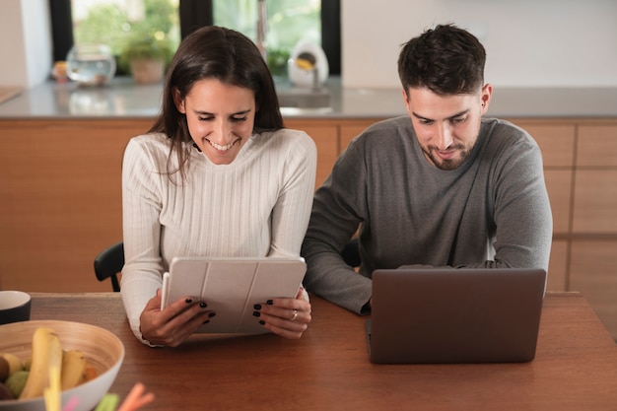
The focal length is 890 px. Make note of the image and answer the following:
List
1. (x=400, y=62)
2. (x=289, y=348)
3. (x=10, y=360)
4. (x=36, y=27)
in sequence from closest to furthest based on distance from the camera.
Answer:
(x=10, y=360) → (x=289, y=348) → (x=400, y=62) → (x=36, y=27)

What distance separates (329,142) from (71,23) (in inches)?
56.9

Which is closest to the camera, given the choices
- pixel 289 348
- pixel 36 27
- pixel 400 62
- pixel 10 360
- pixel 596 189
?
pixel 10 360

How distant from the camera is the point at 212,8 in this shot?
3.76 metres

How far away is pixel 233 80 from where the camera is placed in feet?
5.67

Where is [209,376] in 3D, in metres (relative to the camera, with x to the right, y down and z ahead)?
(-0.16, 0.28, 1.47)

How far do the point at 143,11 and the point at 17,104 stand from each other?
30.8 inches

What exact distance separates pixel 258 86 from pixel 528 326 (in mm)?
718

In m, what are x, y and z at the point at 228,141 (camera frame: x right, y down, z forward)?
(-0.16, -0.12, 1.73)

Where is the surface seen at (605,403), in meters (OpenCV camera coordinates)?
(0.46, 0.31, 1.38)

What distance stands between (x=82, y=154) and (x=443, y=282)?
1979 millimetres

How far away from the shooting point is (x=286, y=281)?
4.91ft

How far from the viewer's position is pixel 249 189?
6.07 feet

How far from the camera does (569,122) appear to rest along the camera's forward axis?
3.03 meters

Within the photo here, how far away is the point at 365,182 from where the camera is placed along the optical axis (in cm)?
203

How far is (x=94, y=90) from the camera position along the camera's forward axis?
3580 millimetres

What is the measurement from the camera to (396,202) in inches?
79.2

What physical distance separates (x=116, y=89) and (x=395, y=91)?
3.70 ft

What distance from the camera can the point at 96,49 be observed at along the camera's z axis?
364 cm

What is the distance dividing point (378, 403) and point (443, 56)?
75cm

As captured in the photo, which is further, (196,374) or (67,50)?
(67,50)

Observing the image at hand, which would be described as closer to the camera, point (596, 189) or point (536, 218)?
point (536, 218)
